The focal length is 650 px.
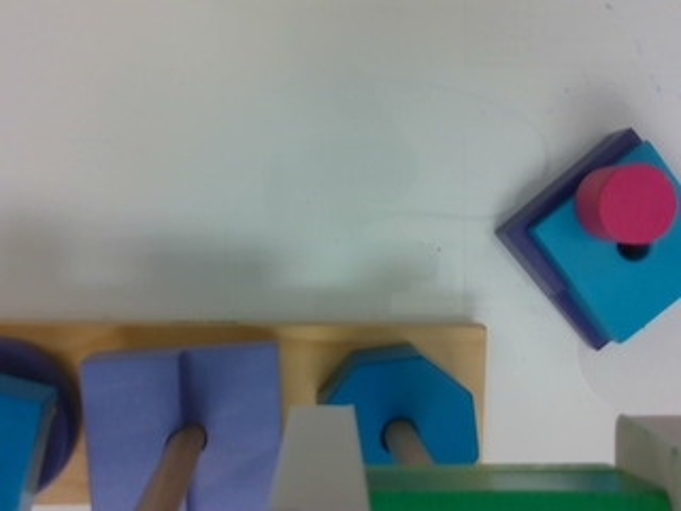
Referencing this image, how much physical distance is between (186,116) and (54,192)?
74 millimetres

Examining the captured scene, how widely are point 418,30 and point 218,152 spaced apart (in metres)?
0.12

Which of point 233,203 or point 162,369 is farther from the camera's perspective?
point 233,203

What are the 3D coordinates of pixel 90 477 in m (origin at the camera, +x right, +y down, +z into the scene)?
(-0.106, 0.095, 0.279)

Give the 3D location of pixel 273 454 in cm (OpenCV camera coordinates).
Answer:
(-3.0, 8.9, 29.0)

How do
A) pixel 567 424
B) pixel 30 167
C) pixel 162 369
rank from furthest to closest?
pixel 567 424 → pixel 30 167 → pixel 162 369

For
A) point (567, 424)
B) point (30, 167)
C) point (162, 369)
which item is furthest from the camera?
point (567, 424)

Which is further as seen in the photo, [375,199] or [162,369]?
[375,199]

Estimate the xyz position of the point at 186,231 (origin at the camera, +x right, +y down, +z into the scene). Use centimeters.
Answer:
(-7.8, -1.2, 32.7)

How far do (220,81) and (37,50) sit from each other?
0.09 metres

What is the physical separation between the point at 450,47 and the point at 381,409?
0.593 ft

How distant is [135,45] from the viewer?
0.32m

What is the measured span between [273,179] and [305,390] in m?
0.11

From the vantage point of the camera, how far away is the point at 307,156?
329 mm

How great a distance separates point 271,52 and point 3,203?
150mm

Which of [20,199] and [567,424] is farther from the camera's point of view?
[567,424]

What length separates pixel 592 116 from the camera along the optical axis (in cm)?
33.6

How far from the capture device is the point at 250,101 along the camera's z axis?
1.066 ft

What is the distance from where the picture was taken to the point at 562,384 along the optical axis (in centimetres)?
34.5

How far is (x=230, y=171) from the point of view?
32.7 centimetres

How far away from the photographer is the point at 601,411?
0.35 metres

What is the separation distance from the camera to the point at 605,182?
0.939ft

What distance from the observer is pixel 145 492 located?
8.83 inches
